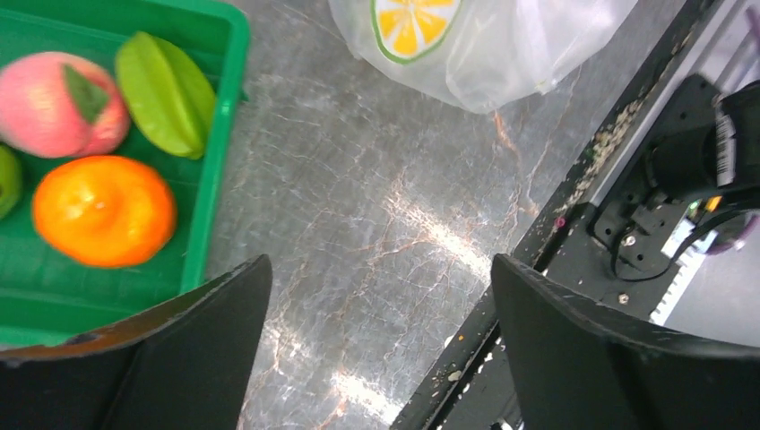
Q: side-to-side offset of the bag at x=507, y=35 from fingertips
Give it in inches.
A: For the bag: 2.5 inches right.
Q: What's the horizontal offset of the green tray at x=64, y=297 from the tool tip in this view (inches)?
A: Maybe 9.6 inches left.
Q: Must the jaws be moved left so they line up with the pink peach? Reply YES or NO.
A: YES
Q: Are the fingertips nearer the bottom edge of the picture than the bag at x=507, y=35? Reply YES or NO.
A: YES.
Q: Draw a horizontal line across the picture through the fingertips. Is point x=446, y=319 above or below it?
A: Point x=446, y=319 appears below the fingertips in the picture.
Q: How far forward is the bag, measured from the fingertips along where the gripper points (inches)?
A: About 4.3 inches.
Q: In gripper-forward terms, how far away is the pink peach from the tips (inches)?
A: Roughly 4.5 inches ahead of the tips.
